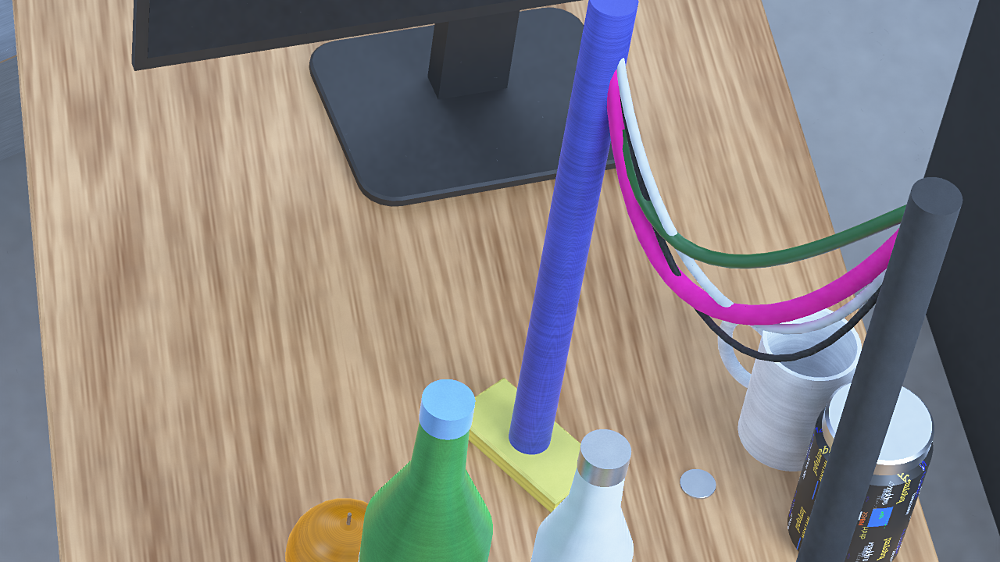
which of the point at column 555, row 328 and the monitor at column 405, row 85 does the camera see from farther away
monitor at column 405, row 85
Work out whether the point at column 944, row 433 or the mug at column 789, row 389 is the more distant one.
point at column 944, row 433
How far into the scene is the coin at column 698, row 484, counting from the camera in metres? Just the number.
2.07
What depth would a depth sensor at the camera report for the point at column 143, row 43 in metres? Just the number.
2.12
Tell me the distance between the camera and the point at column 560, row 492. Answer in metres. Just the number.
2.04
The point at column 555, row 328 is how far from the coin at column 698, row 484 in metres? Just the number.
0.18
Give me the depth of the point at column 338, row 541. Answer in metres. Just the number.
1.93
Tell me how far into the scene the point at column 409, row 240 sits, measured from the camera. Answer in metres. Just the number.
2.20
